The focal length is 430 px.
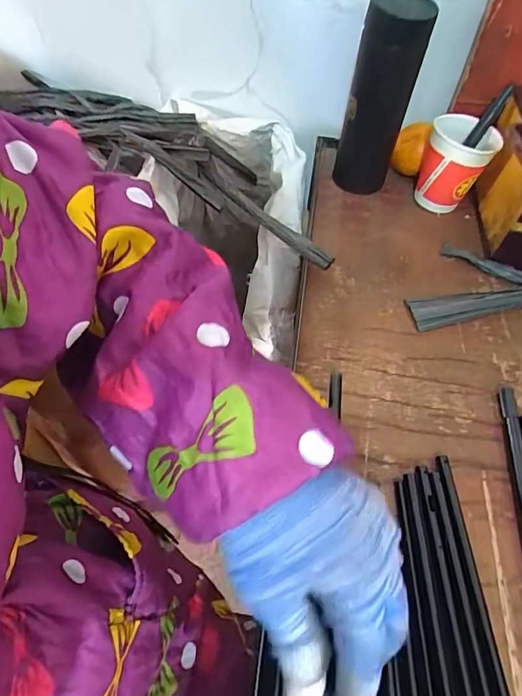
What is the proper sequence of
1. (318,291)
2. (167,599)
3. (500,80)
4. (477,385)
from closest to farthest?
(167,599)
(477,385)
(318,291)
(500,80)

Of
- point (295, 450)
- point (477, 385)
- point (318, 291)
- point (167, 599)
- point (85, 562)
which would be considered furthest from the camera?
point (318, 291)

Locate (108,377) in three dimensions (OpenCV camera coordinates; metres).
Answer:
(-0.079, 0.015, 0.225)

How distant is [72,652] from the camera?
26.1 cm

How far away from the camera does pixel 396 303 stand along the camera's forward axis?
1.404 feet

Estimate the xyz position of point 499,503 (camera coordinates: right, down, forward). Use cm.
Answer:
(17.8, 11.6, 32.3)

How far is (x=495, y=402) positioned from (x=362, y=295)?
0.154 metres

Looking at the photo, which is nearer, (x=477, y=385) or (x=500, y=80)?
(x=477, y=385)

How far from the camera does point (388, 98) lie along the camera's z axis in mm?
436

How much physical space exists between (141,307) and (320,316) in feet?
0.728

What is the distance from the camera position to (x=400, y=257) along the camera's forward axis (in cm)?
46.2

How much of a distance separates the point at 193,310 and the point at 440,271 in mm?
336

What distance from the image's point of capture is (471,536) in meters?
0.305

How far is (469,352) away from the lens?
15.66 inches

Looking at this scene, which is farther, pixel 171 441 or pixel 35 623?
pixel 35 623

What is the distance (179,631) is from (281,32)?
0.659 m

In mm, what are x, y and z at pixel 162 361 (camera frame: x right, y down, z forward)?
(-47, 6, 208)

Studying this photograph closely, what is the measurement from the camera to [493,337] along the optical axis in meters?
0.410

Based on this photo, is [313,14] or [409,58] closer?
[409,58]

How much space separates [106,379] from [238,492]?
0.095 meters

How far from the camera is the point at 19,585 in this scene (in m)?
0.257

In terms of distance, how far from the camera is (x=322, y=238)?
0.482 m

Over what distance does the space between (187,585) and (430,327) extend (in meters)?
0.327
